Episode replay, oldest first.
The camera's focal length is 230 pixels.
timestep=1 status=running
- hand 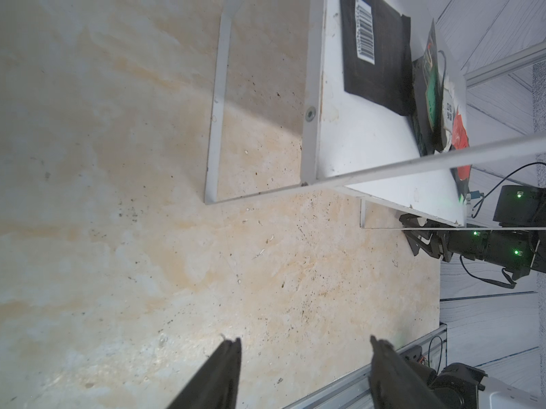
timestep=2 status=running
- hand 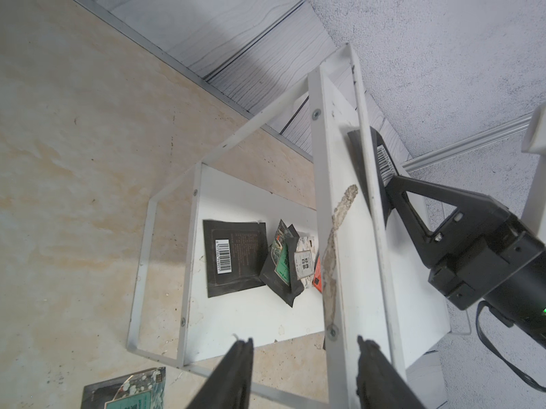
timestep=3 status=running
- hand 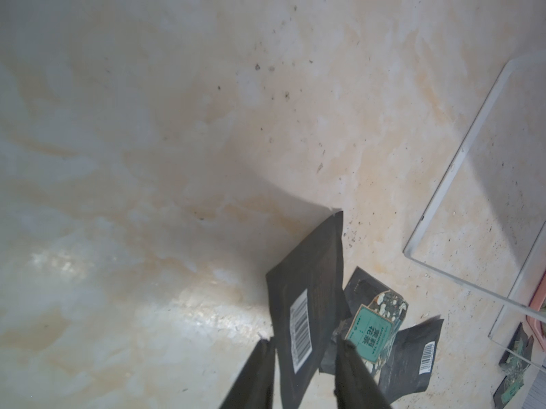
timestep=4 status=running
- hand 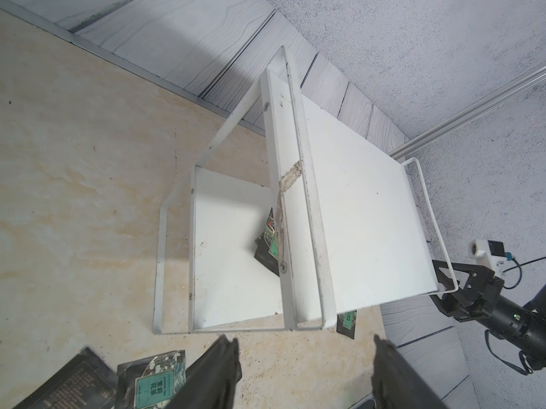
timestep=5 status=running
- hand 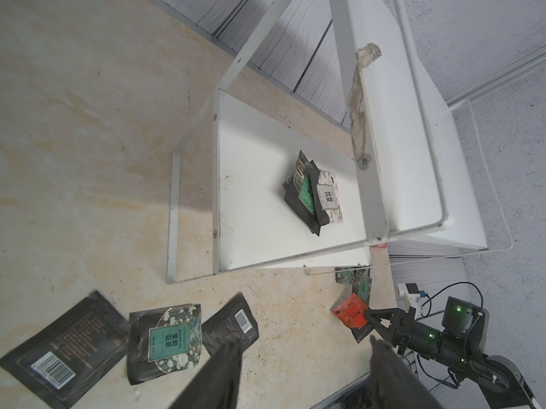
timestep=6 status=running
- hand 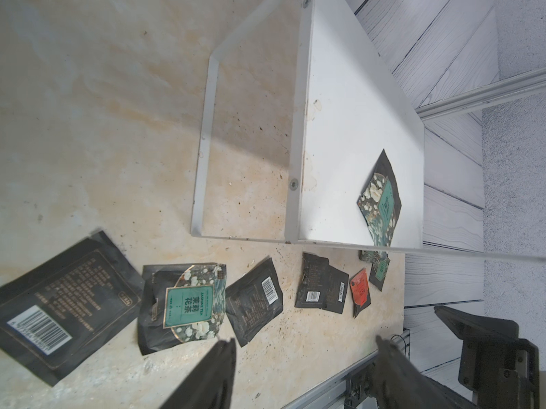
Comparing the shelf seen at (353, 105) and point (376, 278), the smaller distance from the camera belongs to the shelf seen at (353, 105).
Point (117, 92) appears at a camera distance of 0.233 m.
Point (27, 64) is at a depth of 0.199 m.
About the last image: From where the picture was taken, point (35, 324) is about 0.189 m away.
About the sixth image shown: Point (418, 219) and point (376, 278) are 0.307 m apart.
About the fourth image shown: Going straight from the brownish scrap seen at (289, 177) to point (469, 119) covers 0.815 m.
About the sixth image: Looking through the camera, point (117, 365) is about 0.218 m away.
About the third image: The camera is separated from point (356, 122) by 0.146 m.
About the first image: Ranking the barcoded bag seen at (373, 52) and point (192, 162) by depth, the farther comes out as point (192, 162).
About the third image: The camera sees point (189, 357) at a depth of 0.129 m.
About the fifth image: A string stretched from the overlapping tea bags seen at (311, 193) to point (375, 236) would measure 0.217 m.
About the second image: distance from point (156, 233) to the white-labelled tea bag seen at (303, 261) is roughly 0.237 m
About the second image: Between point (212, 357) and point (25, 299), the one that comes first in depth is point (212, 357).
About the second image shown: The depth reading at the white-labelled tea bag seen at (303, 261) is 0.343 m.
